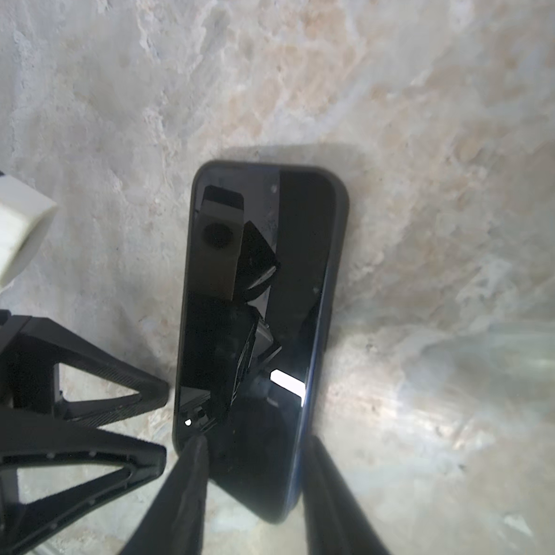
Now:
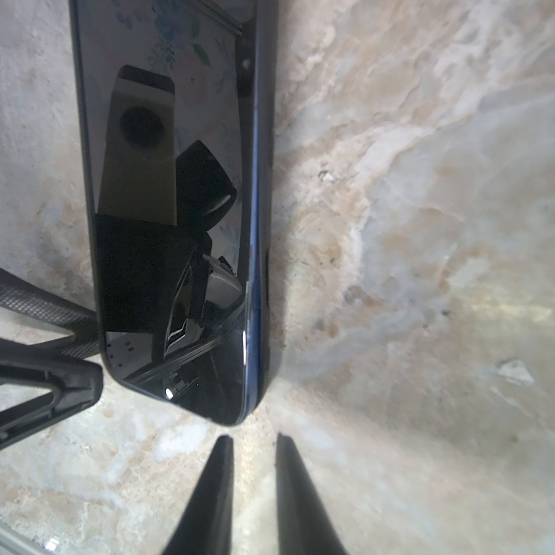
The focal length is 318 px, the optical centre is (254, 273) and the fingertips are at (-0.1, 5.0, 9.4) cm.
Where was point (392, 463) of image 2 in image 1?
out of view
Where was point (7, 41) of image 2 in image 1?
[134, 200]
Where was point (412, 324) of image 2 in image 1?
[435, 469]
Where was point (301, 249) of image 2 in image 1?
[349, 394]
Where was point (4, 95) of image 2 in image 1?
[125, 234]
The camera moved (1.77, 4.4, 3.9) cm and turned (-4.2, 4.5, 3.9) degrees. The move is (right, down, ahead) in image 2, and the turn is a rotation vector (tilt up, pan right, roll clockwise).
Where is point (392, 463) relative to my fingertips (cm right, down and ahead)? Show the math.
Match in image 1: out of view, so can't triangulate
Depth ≈ 10.9 cm
Right of the camera ≈ 4.8 cm
Down from the camera ≈ 6.1 cm
From the fingertips = (right, down, depth) - fingertips = (4.8, 6.1, 10.9) - (-0.1, 5.0, 9.4) = (4.9, 1.1, 1.5) cm
Would closing now pinch that exact spot? maybe
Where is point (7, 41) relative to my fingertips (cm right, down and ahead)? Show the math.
Match in image 1: (134, 200)
Lens distortion: small
Without the rotation = (134, 200) rotated by (4.2, -4.5, -3.9) degrees = (96, 182)
Shift in y = 182 - 41 = 141 px
Pixels from centre = 182 - 273 = -91 px
Depth = (focal length * move down - pixels from centre * move ahead) / shift = (318 * 4.4 - (-91) * 3.9) / 141 = (1399.2 - (-354.9)) / 141 = 1754.1 / 141 = 12.4 cm
Right of the camera ≈ -9.6 cm
Down from the camera ≈ -8.5 cm
From the fingertips = (right, down, depth) - fingertips = (-9.6, -8.5, 12.4) - (-0.1, 5.0, 9.4) = (-9.5, -13.5, 3.0) cm
Would closing now pinch that exact spot? no
